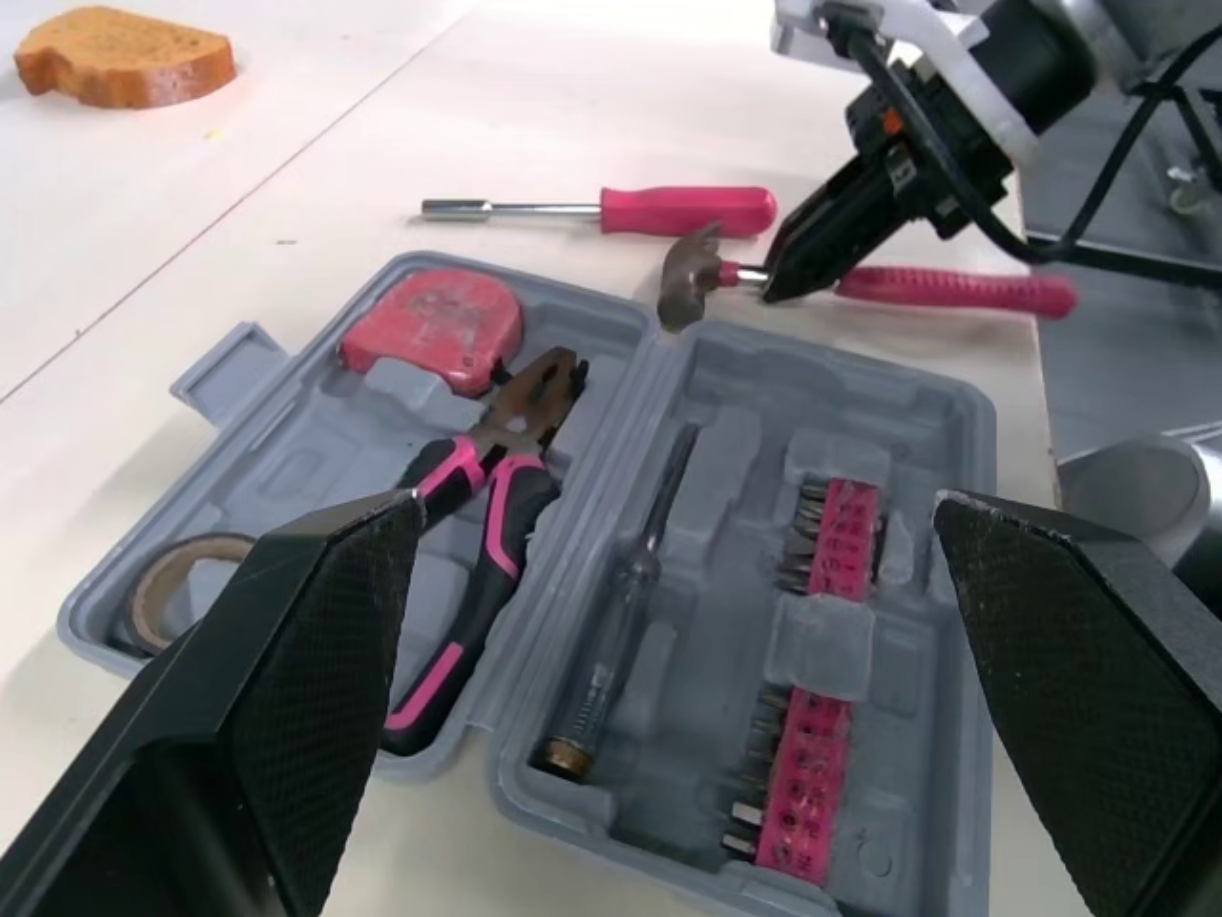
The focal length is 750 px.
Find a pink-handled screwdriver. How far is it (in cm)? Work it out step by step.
Position in the image: (655, 211)
Endpoints: (422, 204), (775, 213)
Span in pixels = sqrt((775 - 422)^2 + (213 - 204)^2) = 353 px
True span ≈ 17.5 cm
Depth = focal length * true span / span in pixels = 750 * 17.5 / 353 = 37.2 cm
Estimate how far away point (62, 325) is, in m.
0.323
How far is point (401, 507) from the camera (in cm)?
9.1
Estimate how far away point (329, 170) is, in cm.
41.6
